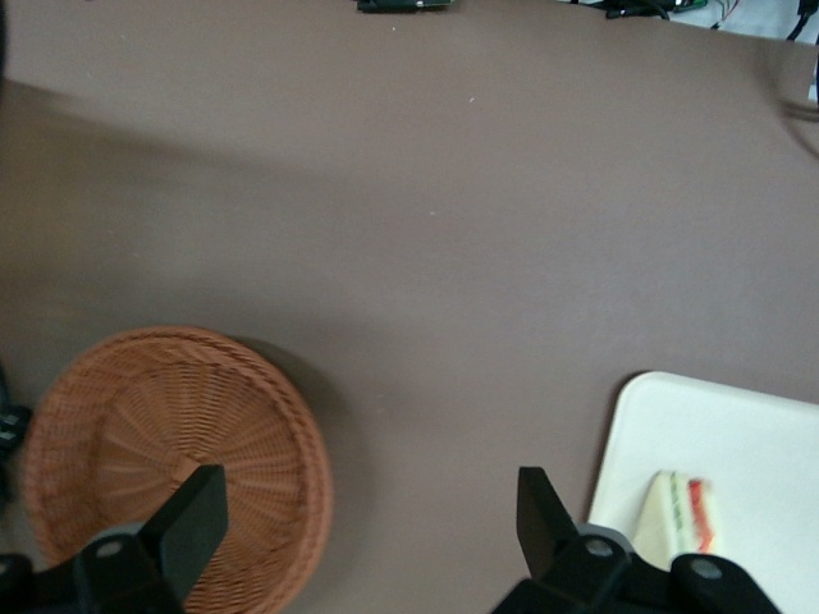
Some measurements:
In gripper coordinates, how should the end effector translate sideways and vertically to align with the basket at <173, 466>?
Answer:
22.2cm left; 15.0cm down
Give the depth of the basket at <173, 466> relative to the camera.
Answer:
48.6cm
